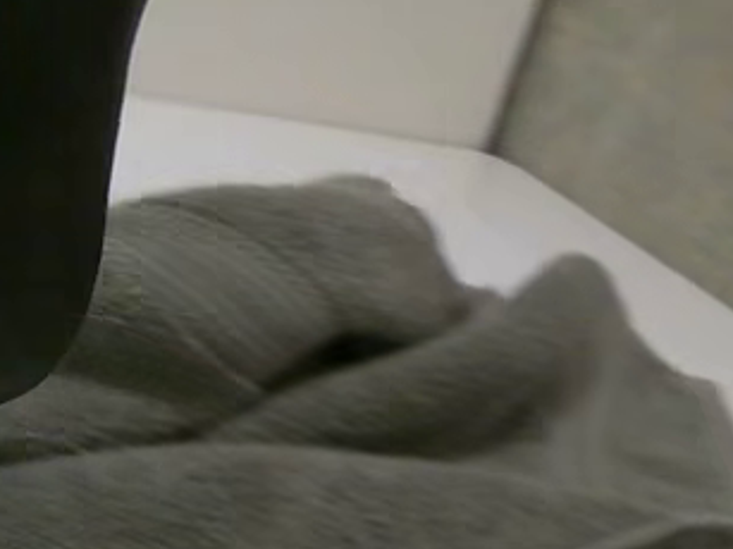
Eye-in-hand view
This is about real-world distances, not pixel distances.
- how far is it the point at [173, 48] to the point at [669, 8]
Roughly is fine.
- About 409mm, straight-line.
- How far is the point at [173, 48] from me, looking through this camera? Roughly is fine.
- It's 761mm away.
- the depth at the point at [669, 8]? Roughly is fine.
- Close to 774mm.
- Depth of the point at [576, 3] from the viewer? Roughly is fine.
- Its depth is about 869mm.
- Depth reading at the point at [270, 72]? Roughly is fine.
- The depth is 806mm.
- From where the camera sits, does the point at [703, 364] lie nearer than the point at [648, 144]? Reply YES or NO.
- YES
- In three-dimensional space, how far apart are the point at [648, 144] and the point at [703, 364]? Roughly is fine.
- Somewhere around 261mm.
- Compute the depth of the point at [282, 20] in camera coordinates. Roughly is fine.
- Around 790mm.
